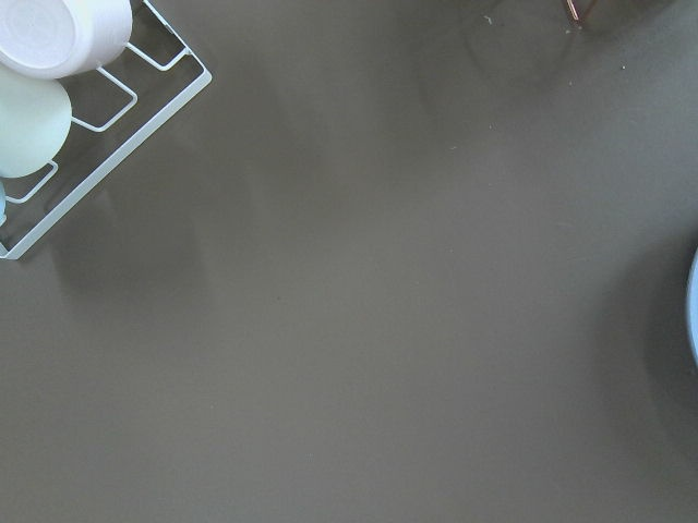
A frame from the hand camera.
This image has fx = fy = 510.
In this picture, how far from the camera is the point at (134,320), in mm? 409 millimeters or so.
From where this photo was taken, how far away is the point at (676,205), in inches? Around 14.6 inches.
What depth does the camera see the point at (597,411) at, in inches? I'd say 14.4 inches.
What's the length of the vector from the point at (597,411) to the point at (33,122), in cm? Straight line: 42.9 centimeters.
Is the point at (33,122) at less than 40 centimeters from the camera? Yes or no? yes
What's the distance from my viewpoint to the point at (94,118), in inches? Maybe 16.7 inches.
